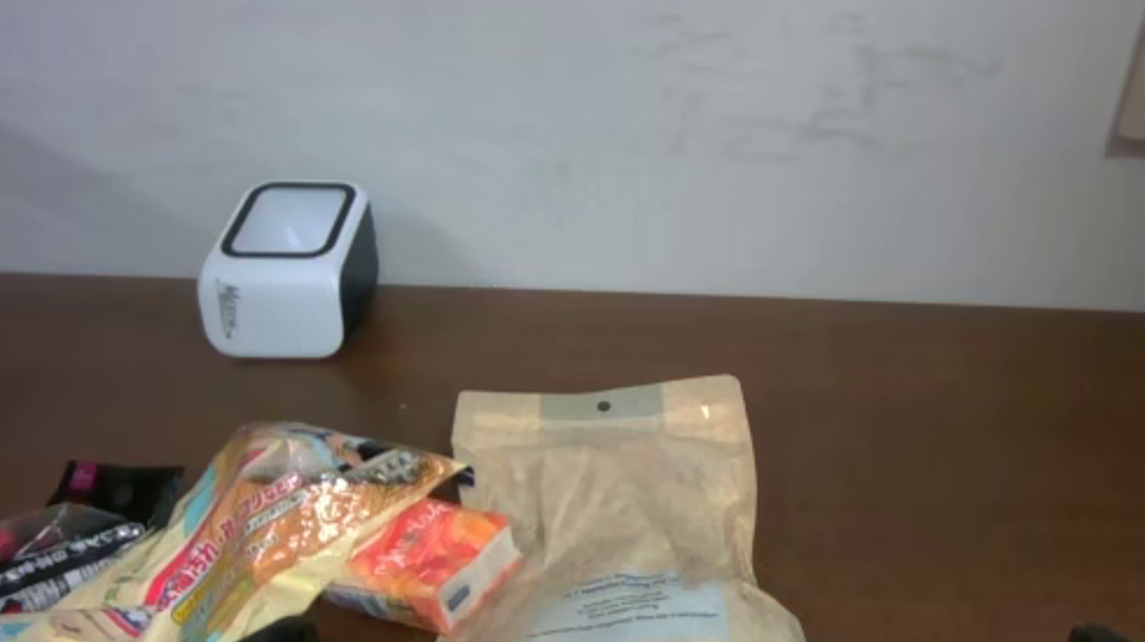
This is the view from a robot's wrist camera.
the packet seen at (x=442, y=556) width (real) = 0.056m
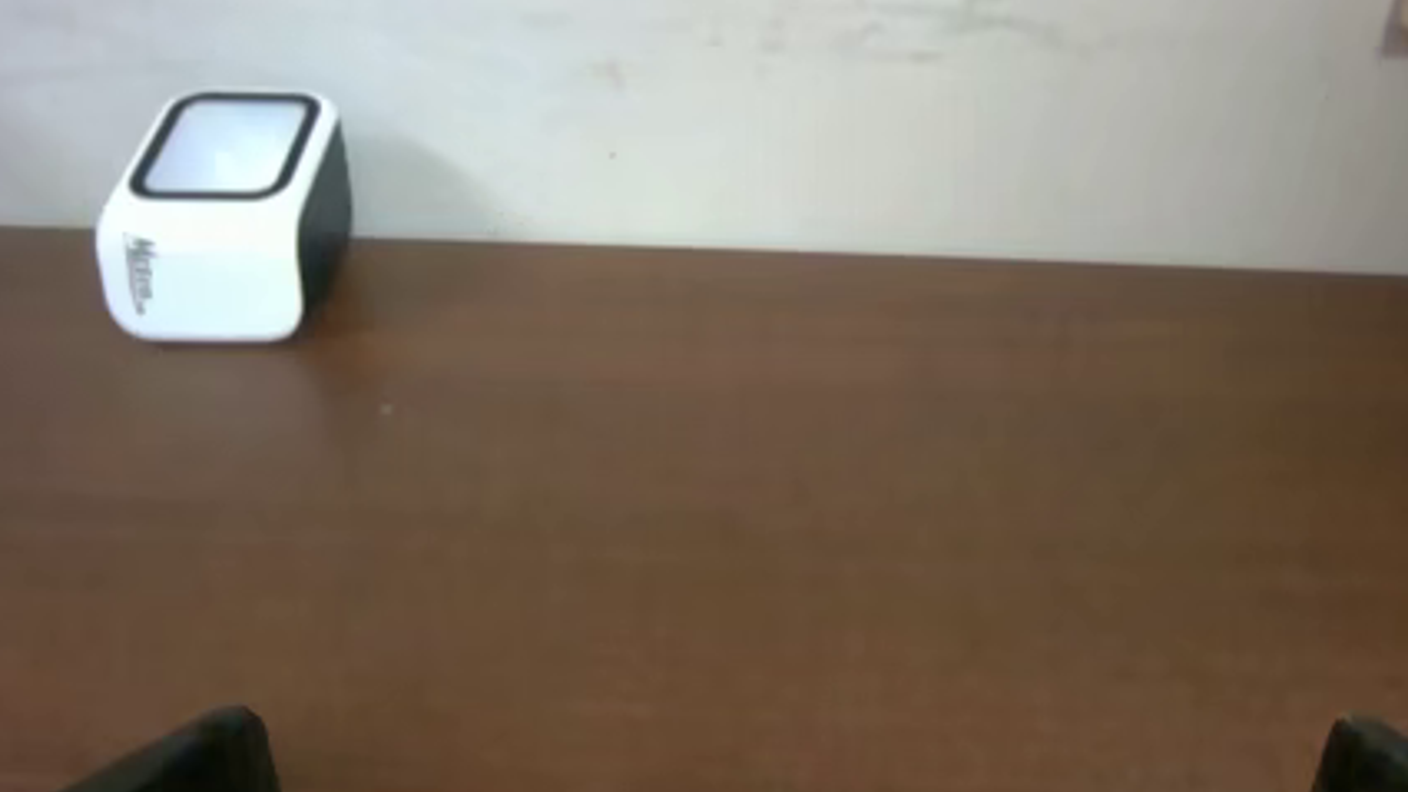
the white barcode scanner seen at (x=226, y=207) width (real) = 0.116m
